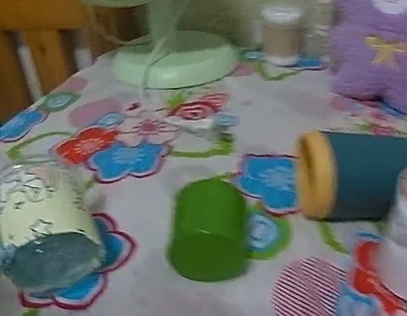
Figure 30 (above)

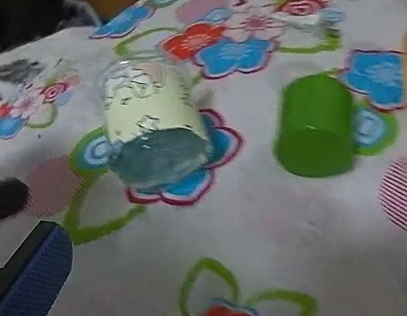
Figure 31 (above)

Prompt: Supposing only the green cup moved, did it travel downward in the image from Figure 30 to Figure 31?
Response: no

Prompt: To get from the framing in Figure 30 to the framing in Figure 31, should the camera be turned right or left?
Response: left

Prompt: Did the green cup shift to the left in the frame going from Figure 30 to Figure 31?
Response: no

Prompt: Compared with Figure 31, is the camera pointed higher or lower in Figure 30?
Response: higher

